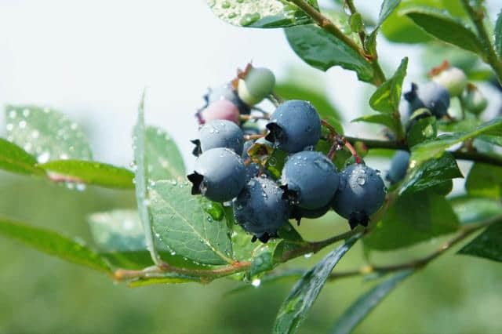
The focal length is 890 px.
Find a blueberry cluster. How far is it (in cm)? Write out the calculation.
Pixel: (297, 172)
Edge pixels: (197, 115), (368, 219)
Size in the image = sqrt((368 - 197)**2 + (219 - 115)**2) = 200 px
True size ~ 5.0 cm
Depth = focal length * true size / size in the image = 890 * 5.0 / 200 = 22.2 cm
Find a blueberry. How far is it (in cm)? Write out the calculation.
Pixel: (261, 208)
Edge pixels: (256, 177), (266, 241)
Size in the image = sqrt((266 - 256)**2 + (241 - 177)**2) = 65 px
True size ~ 1.6 cm
Depth = focal length * true size / size in the image = 890 * 1.6 / 65 = 21.9 cm
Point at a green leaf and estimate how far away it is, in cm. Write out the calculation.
Pixel: (143, 178)
Edge pixels: (143, 92), (154, 261)
Size in the image = sqrt((154 - 143)**2 + (261 - 92)**2) = 169 px
True size ~ 3.9 cm
Depth = focal length * true size / size in the image = 890 * 3.9 / 169 = 20.5 cm
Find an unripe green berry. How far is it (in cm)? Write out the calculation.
Pixel: (256, 85)
Edge pixels: (241, 99), (271, 70)
Size in the image = sqrt((271 - 241)**2 + (99 - 70)**2) = 42 px
True size ~ 1.2 cm
Depth = focal length * true size / size in the image = 890 * 1.2 / 42 = 25.4 cm
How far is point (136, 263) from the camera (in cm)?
27.2
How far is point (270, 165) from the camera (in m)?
0.235
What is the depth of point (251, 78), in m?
0.263
